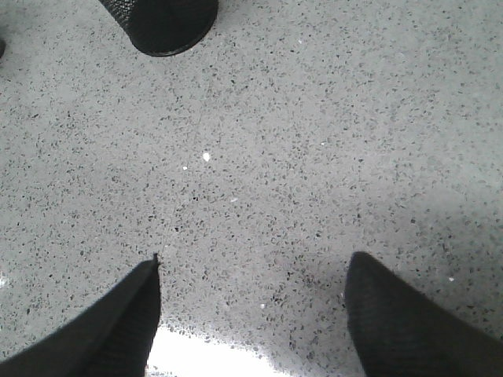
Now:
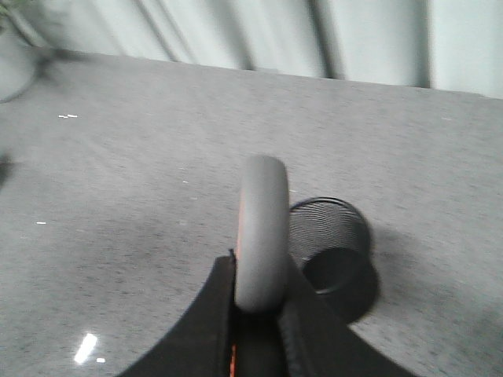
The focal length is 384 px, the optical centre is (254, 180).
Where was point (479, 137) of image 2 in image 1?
out of view
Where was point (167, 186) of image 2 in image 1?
out of view
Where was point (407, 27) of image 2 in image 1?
out of view
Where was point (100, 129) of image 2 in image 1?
out of view
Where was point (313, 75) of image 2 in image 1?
out of view
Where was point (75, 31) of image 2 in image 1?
out of view
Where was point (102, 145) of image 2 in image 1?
out of view
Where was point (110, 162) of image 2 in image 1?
out of view
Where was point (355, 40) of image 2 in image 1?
out of view
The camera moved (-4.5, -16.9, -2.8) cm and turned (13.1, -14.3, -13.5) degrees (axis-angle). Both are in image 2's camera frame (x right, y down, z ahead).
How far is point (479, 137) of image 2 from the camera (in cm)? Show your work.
Same point in image 1: out of view, so can't triangulate
Depth by eye ~ 43.0 cm
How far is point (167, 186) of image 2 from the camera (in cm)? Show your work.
Same point in image 1: out of view, so can't triangulate
Depth by eye ~ 56.7 cm
